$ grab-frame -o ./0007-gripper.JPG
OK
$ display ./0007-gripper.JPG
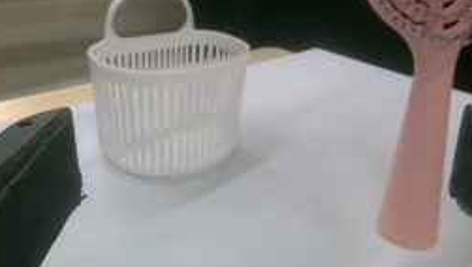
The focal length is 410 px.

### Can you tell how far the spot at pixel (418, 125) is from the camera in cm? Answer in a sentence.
Relative to the camera, the spot at pixel (418, 125) sits at a depth of 21.3 centimeters.

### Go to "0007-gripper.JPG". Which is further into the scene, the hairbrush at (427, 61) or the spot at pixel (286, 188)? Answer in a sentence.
Between the hairbrush at (427, 61) and the spot at pixel (286, 188), the greater distance from the camera belongs to the spot at pixel (286, 188).

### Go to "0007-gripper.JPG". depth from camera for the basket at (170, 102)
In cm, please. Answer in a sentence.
The distance from the camera to the basket at (170, 102) is 29.2 centimeters.

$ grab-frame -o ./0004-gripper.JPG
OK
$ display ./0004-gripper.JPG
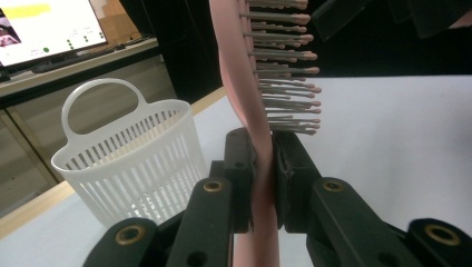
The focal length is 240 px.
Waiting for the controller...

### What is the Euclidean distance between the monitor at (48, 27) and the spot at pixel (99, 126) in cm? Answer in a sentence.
Going straight from the monitor at (48, 27) to the spot at pixel (99, 126) covers 63.5 centimeters.

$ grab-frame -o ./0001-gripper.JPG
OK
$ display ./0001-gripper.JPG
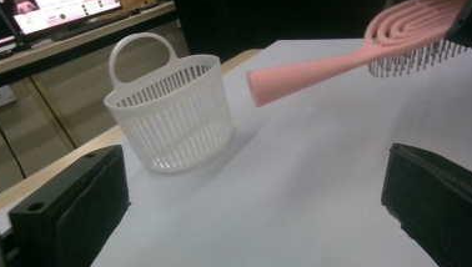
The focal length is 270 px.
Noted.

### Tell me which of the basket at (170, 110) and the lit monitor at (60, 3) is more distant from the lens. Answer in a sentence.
Between the basket at (170, 110) and the lit monitor at (60, 3), the greater distance from the camera belongs to the lit monitor.

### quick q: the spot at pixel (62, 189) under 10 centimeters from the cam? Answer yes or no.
yes

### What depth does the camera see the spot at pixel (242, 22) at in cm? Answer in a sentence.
From the viewpoint of this photo, the spot at pixel (242, 22) is 145.5 centimeters away.

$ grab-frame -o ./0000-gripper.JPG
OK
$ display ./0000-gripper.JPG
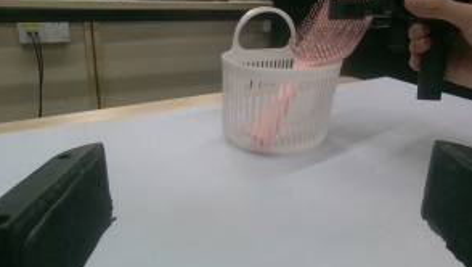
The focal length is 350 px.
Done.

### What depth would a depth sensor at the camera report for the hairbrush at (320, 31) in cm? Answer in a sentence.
Seen from the camera, the hairbrush at (320, 31) lies at a depth of 38.0 centimeters.

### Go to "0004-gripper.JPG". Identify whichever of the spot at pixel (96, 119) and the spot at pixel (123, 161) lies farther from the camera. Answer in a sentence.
Between the spot at pixel (96, 119) and the spot at pixel (123, 161), the more distant from the lens is the spot at pixel (96, 119).

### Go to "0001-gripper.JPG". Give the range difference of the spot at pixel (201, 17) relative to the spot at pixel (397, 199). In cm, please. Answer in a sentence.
The depth gap between the spot at pixel (397, 199) and the farther spot at pixel (201, 17) is 131.3 centimeters.

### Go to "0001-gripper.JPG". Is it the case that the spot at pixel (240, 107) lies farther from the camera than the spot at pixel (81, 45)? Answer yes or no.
no

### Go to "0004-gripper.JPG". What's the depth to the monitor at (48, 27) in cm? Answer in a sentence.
Looking through the camera, the monitor at (48, 27) is about 137.2 centimeters away.

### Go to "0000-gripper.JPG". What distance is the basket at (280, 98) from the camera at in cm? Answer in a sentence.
The image puts the basket at (280, 98) at a depth of 33.7 centimeters.

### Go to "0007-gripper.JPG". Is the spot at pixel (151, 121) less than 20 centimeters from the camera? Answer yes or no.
no

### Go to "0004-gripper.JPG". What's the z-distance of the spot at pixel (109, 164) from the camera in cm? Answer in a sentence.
The distance between the lens and the spot at pixel (109, 164) is 18.8 centimeters.

